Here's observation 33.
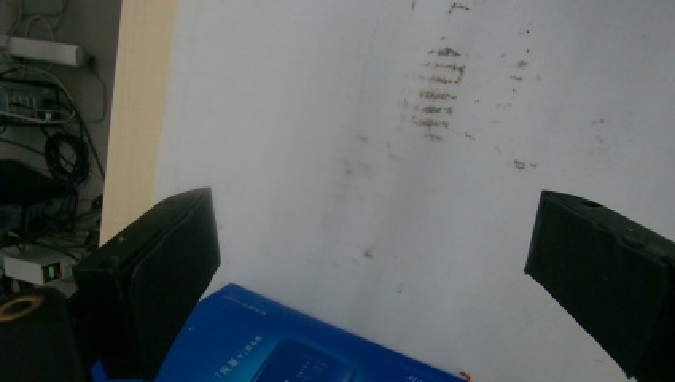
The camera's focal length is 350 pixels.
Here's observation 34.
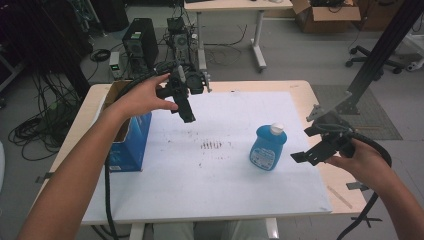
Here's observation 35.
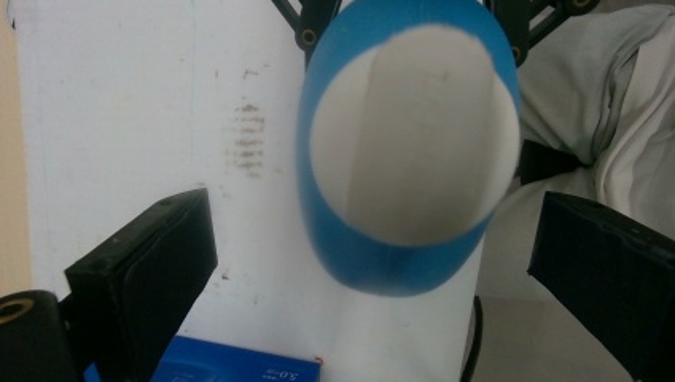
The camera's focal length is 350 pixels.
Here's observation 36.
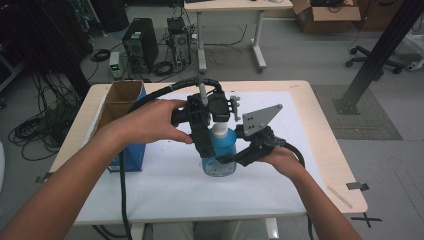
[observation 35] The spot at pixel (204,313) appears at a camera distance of 0.380 meters.
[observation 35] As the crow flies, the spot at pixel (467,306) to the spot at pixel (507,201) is 0.205 meters.
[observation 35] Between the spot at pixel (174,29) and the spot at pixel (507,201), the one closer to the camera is the spot at pixel (174,29).
